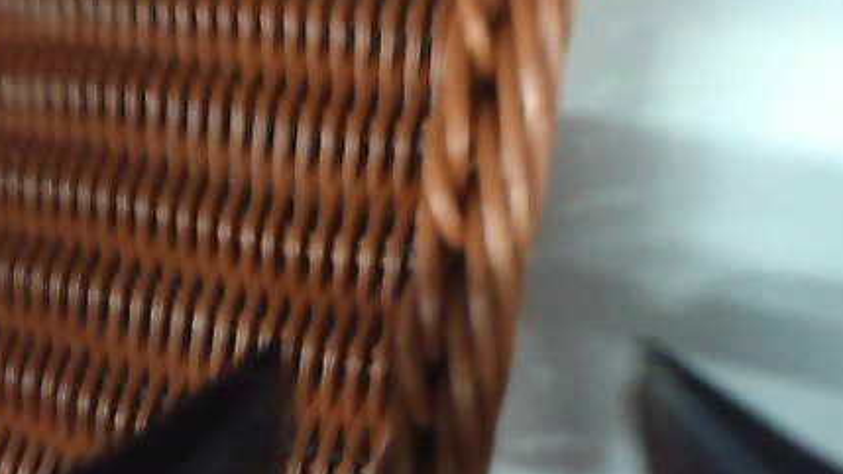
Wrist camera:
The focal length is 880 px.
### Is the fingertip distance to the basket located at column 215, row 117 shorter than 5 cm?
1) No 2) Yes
1

